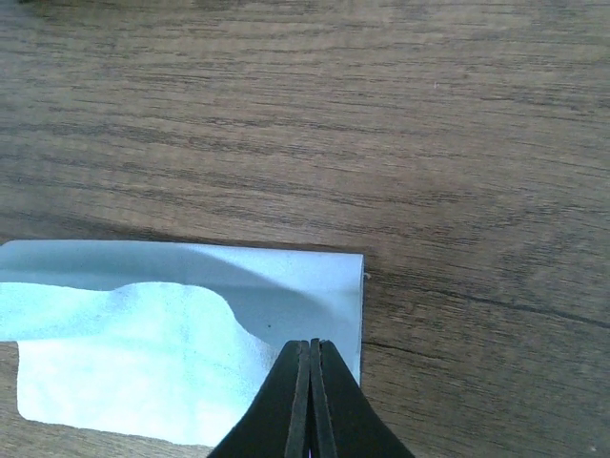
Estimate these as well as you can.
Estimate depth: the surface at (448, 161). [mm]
Looks like 120 mm.
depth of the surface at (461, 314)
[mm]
Depth: 116 mm.
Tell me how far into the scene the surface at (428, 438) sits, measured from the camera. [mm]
Close to 115 mm.
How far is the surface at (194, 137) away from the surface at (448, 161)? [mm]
My estimate is 91 mm.
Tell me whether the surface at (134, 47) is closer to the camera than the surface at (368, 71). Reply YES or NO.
NO
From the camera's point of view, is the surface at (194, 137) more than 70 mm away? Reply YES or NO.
YES
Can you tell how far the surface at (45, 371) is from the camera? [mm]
It's about 143 mm away.
